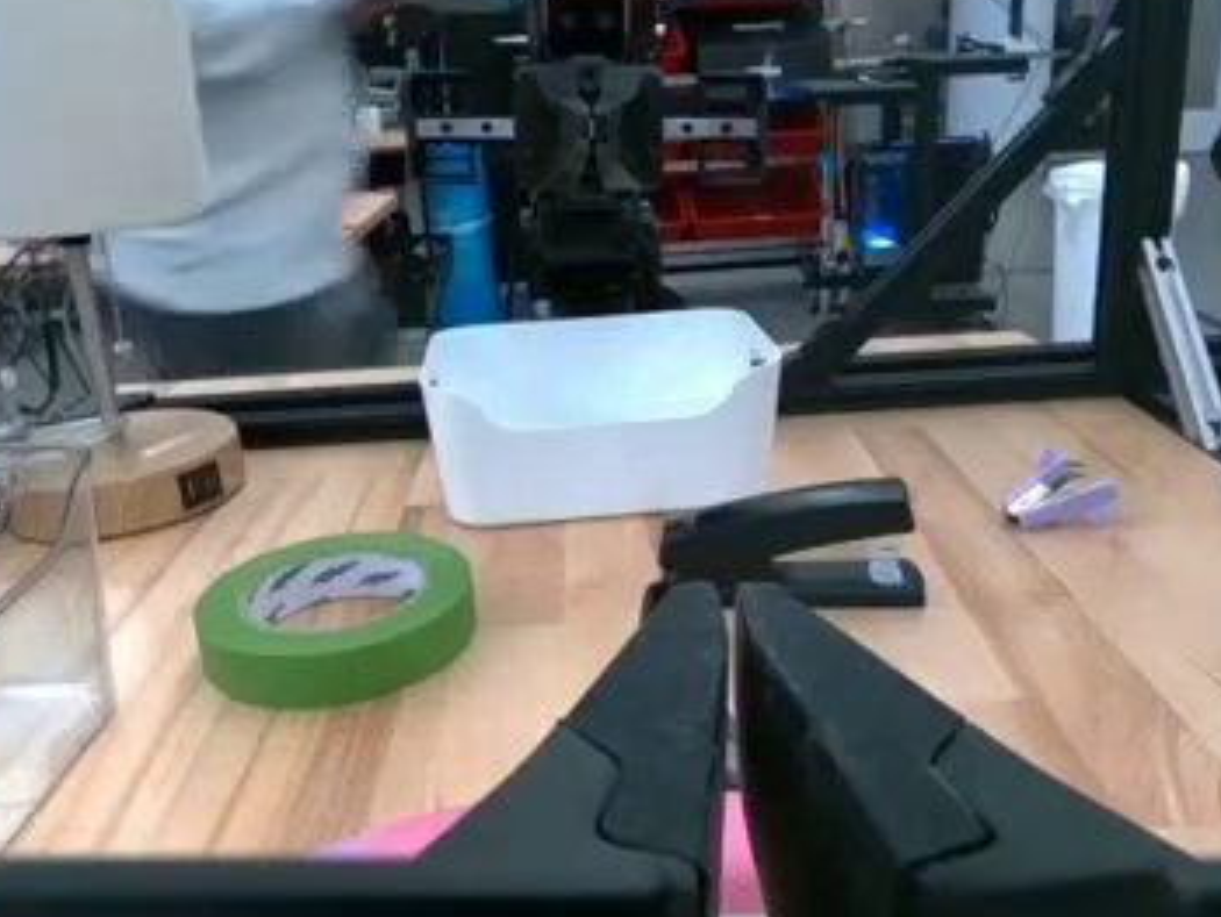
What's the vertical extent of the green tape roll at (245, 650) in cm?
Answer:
2.7 centimeters
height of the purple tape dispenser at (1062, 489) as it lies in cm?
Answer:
2.1 centimeters
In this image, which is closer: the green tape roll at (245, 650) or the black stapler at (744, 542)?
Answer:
The green tape roll
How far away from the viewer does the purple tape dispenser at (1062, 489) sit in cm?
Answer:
58.9 centimeters
